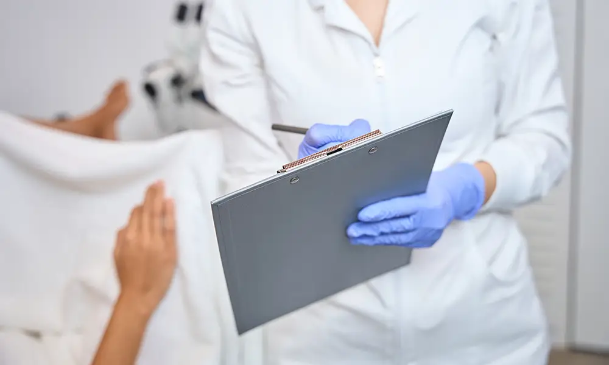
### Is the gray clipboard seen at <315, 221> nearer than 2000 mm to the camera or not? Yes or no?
Yes

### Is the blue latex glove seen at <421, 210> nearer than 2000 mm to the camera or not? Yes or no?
Yes

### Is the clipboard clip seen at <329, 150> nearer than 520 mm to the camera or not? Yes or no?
No

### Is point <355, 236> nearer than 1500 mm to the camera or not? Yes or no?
Yes

